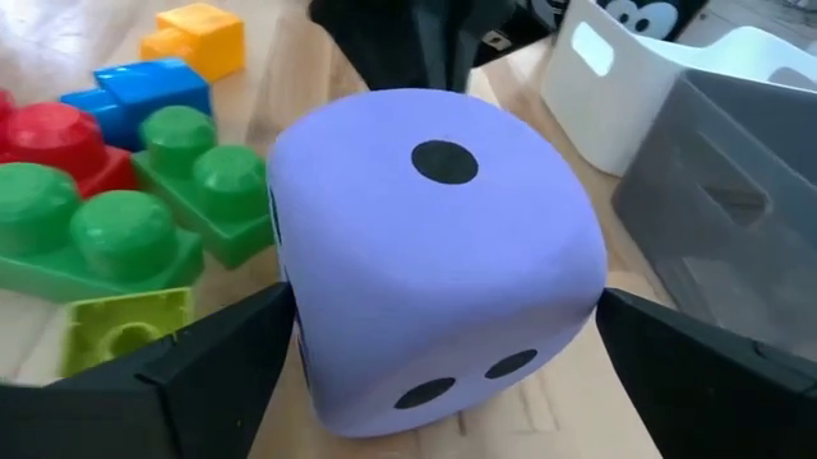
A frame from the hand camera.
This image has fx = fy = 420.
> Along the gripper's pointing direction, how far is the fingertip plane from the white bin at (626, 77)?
Approx. 6.7 inches.
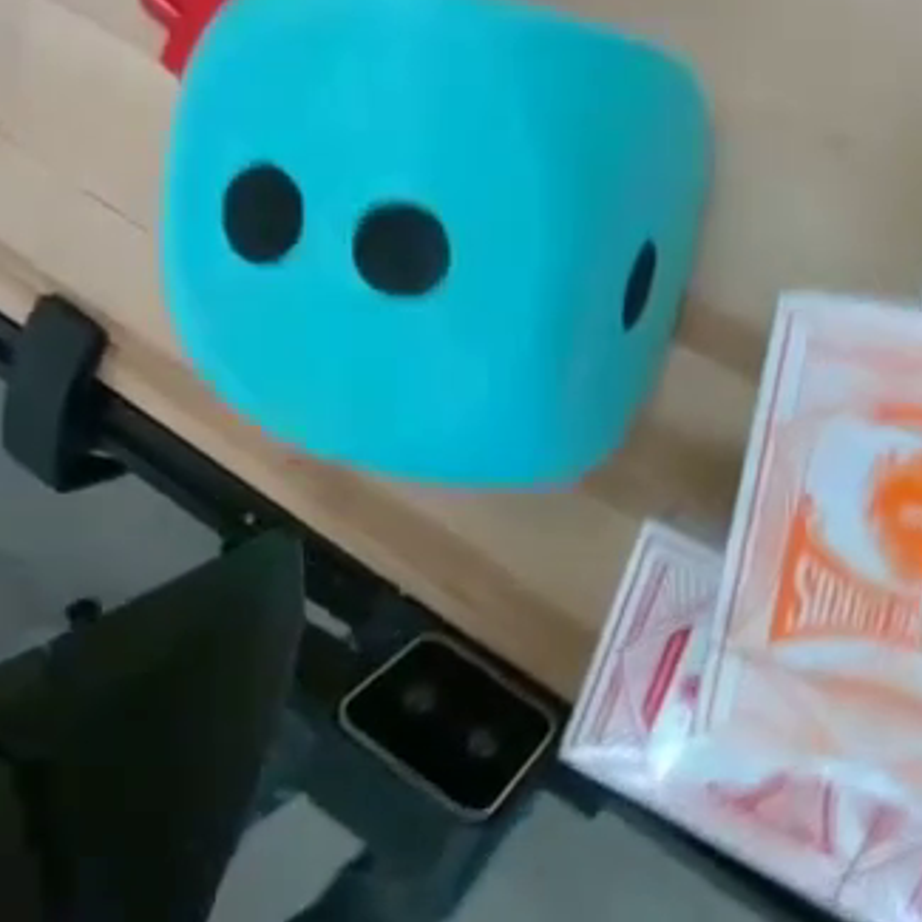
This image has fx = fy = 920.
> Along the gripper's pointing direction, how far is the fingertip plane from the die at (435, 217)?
Approx. 1.7 inches.
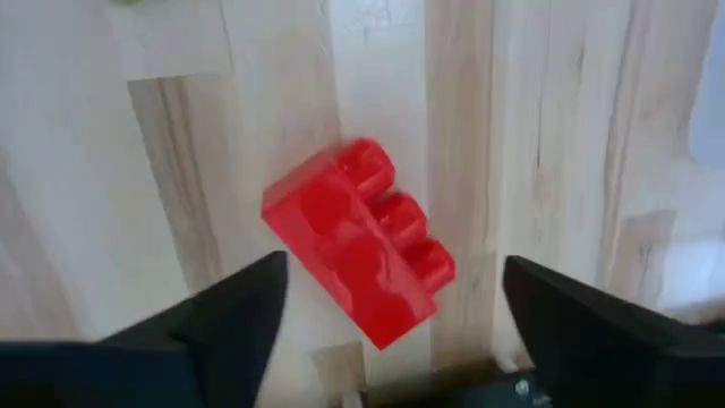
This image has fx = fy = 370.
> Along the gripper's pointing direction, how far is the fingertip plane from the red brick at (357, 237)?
Approx. 1.9 inches.
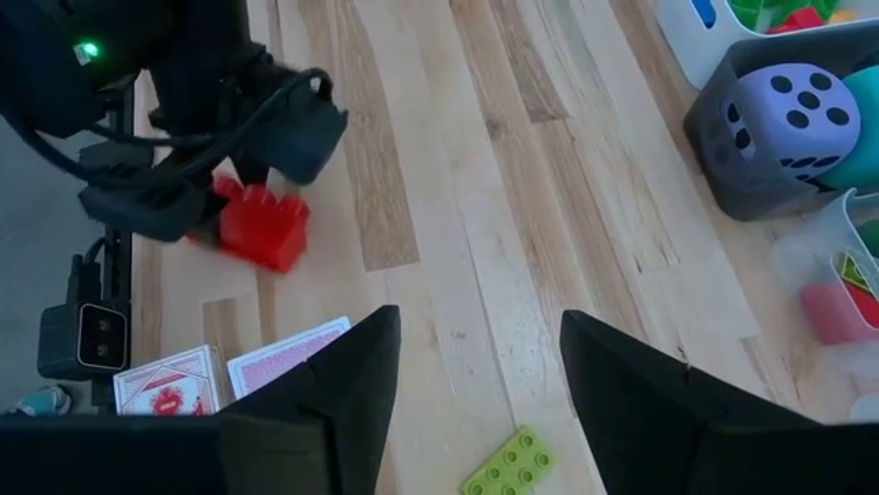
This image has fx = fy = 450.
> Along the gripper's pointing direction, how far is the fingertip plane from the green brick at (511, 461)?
Approx. 5.9 inches.
